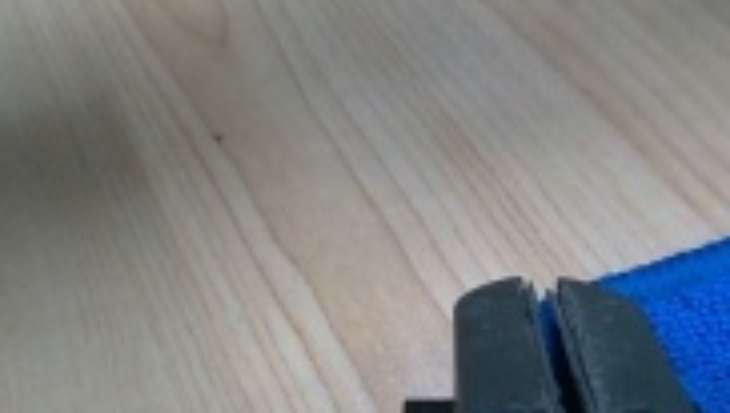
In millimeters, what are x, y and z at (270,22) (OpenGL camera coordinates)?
(-20, 40, -201)

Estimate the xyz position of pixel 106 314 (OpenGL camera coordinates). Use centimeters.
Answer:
(-4.4, -1.9, -15.6)

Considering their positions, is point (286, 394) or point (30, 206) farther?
point (30, 206)

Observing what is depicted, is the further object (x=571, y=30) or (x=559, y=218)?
(x=571, y=30)

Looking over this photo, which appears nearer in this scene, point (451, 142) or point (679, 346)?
point (679, 346)

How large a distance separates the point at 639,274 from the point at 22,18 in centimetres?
15.2

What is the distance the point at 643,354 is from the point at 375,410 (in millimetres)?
62

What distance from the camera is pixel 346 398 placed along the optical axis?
0.139 meters

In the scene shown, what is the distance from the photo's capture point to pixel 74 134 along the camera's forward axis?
0.186 metres

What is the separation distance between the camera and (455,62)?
0.185m

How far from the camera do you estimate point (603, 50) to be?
0.595 ft

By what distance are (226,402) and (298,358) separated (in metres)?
0.013

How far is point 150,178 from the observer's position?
175 mm

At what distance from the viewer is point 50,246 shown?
6.61 inches

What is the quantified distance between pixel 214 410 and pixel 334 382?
20 millimetres

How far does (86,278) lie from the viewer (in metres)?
0.162

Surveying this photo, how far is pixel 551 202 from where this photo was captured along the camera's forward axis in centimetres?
15.8

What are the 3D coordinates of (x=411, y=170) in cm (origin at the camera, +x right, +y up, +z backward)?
(0.9, 0.7, -16.7)

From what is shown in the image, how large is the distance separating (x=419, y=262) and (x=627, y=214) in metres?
0.039

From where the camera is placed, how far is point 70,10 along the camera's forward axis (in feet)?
0.700
